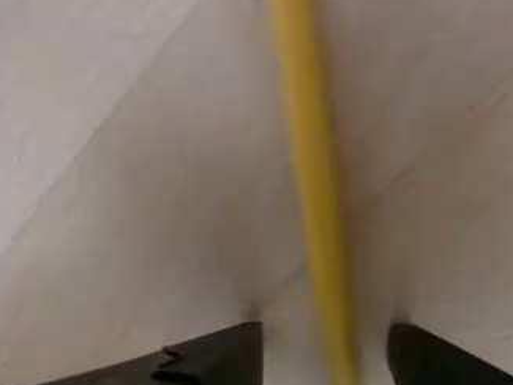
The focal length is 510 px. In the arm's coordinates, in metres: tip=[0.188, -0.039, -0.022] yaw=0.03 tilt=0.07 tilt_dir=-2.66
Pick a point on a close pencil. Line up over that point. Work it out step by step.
Close pencil: pixel (314, 251)
Spot straight below the gripper: (315, 345)
Gap right in the image ~ -0.001 m
Gap up in the image ~ 0.024 m
Image right, in the arm's axes = (cos(yaw), sin(yaw)) = (cos(0.03), sin(0.03)) = (1.000, 0.030)
Image up, in the arm's axes = (-sin(yaw), cos(yaw)) = (-0.030, 1.000)
Move = gap right * image right + gap up * image up = -0.001 * (1.000, 0.030) + 0.024 * (-0.030, 1.000) = (-0.002, 0.024) m
New position = tip + move = (0.188, -0.039) + (-0.002, 0.024) = (0.186, -0.015) m
Distance to move = sqrt((-0.002)**2 + 0.024**2) = 0.024 m
Lined up before moving (within 0.02 m)? 0.024 >= 0.02, so no
